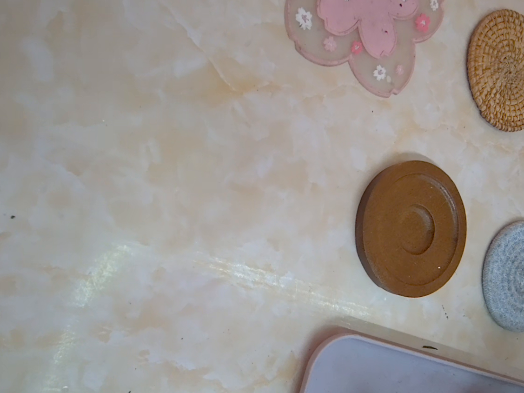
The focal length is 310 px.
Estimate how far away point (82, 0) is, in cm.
19.5
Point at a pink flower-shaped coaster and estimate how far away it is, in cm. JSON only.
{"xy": [361, 17], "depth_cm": 25.5}
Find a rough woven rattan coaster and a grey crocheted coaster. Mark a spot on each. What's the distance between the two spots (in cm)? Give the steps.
Rough woven rattan coaster: pixel (507, 49), depth ≈ 30.2 cm
Grey crocheted coaster: pixel (522, 261), depth ≈ 31.3 cm
Gap in the image plane ≈ 19.4 cm
Depth gap = 31.3 - 30.2 = 1.1 cm
Distance = √(gap in the image plane² + depth gap²) = √(19.4² + 1.1²) = 19.4 cm
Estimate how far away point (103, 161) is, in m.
0.201
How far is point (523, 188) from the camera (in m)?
0.321
